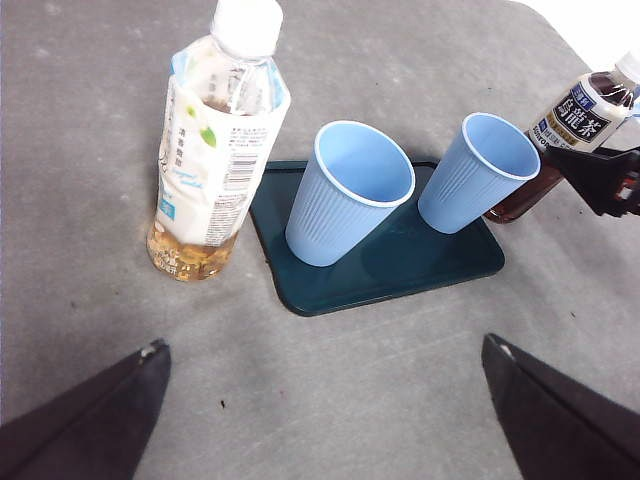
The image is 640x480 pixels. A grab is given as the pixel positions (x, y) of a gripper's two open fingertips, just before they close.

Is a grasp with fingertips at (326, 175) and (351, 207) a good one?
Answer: No

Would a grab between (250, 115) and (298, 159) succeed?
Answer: No

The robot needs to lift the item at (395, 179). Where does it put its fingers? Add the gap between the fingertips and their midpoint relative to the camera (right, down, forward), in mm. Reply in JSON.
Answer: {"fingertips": [[307, 149], [379, 232]], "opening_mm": 90, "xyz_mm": [12, -40, 353]}

